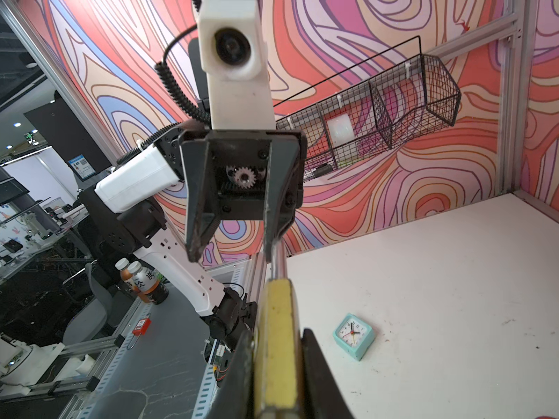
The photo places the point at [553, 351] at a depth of 37 cm.
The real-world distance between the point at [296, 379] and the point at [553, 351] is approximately 54 cm.
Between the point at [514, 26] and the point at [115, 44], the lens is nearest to the point at [514, 26].
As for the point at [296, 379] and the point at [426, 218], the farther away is the point at [426, 218].
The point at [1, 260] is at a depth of 237 cm.
